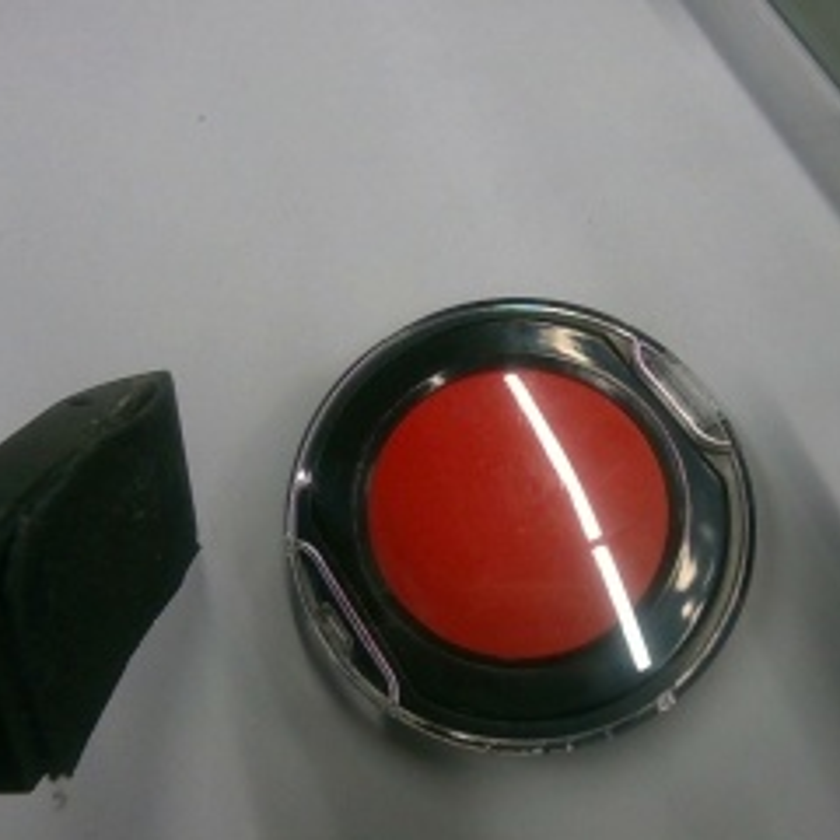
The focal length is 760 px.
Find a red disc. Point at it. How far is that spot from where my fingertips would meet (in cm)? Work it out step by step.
Where the fingertips would meet: at (541, 464), depth: about 11.2 cm
Red disc: at (516, 481), depth: about 10.3 cm
Ahead = object depth - fingertip depth = 10.3 - 11.2 = -0.9 cm
Right of the fingertips: about -0.4 cm
Down from the fingertips: about 0.2 cm
Distance = sqrt(ahead^2 + right^2 + down^2) = sqrt((-0.9)^2 + (-0.4)^2 + 0.2^2) = 1.0 cm
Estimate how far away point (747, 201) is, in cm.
12.8
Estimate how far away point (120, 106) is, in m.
0.139
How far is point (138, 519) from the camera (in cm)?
8.0
